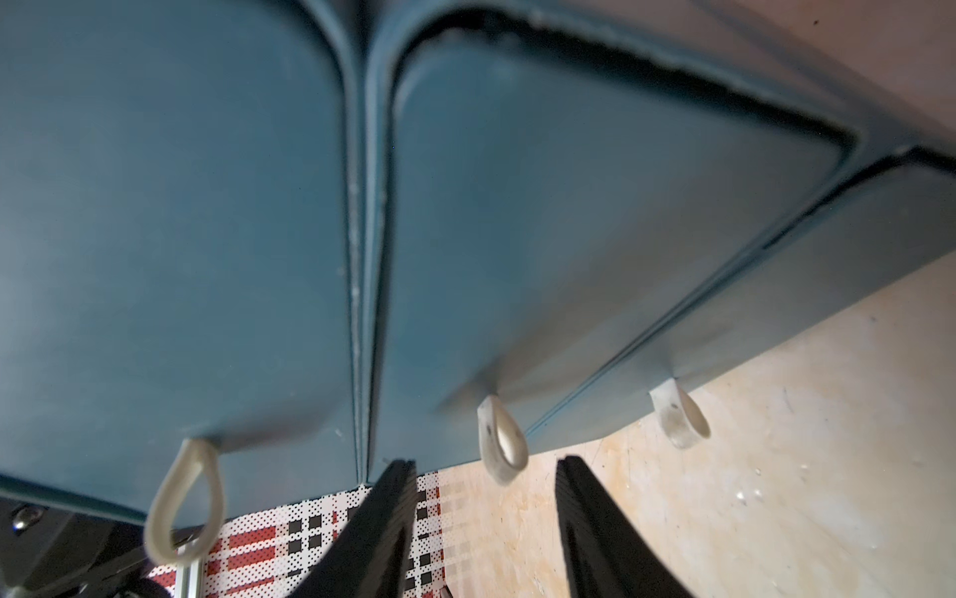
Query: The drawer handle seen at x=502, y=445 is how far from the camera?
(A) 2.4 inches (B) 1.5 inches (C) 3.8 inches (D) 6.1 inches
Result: C
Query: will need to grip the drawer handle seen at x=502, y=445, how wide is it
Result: 0.5 inches
